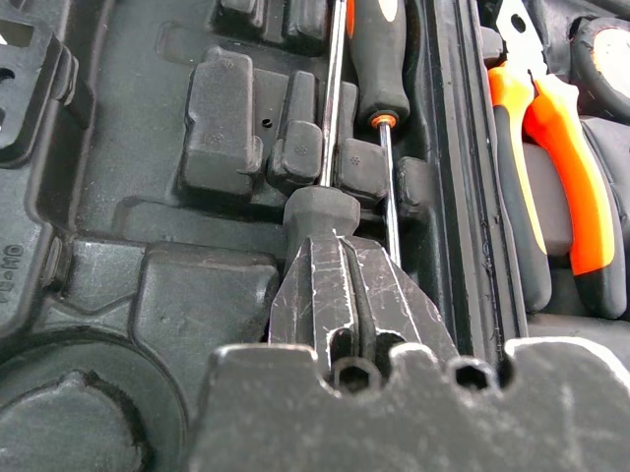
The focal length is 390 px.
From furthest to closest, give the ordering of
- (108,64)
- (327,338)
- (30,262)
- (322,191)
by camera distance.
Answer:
(108,64) → (322,191) → (30,262) → (327,338)

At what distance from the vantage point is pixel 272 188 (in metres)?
0.126

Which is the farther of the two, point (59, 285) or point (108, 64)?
point (108, 64)

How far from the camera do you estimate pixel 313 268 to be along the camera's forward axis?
81mm

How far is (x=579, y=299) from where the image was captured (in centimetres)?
14.6

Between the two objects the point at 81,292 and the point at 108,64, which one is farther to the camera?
the point at 108,64

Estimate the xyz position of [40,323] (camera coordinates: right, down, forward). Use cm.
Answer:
(-6.4, 2.1, 9.2)

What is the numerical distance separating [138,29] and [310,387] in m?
0.148

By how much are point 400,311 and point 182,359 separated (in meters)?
0.056

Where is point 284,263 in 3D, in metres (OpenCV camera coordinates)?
(-0.008, 0.009, 0.117)

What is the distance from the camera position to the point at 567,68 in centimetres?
18.2

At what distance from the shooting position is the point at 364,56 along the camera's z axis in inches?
5.82

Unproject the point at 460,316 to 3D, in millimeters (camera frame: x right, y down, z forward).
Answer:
(45, 25, 117)

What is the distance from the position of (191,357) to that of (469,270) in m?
0.084

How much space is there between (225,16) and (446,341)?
0.461 ft

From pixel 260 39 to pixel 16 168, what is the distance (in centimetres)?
9.9

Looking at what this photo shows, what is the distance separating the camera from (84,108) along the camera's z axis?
120mm

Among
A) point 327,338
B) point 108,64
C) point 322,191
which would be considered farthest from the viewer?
point 108,64

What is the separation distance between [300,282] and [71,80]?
9.2cm

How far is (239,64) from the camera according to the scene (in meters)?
0.127

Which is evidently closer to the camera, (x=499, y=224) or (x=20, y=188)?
(x=20, y=188)

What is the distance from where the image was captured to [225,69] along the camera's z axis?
12.5 cm

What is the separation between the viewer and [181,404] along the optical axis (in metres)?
0.092
